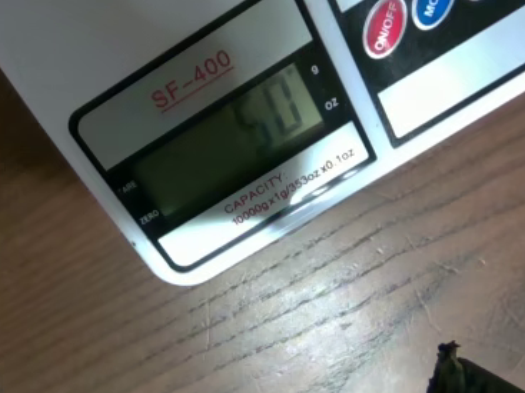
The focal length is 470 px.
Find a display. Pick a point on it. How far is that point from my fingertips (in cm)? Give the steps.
Where the fingertips would meet: at (208, 385), depth ≈ 9.5 cm
Display: at (243, 139), depth ≈ 12.8 cm
Ahead = object depth - fingertip depth = 12.8 - 9.5 = 3.3 cm
Right of the fingertips ≈ 0.9 cm
Down from the fingertips ≈ -5.6 cm
Total distance = √(ahead² + right² + down²) = √(3.3² + 0.9² + (-5.6)²) = 6.6 cm
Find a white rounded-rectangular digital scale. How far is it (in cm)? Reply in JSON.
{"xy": [233, 85], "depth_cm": 12.3}
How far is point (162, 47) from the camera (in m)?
0.117
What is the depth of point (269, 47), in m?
0.120
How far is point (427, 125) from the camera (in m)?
0.133
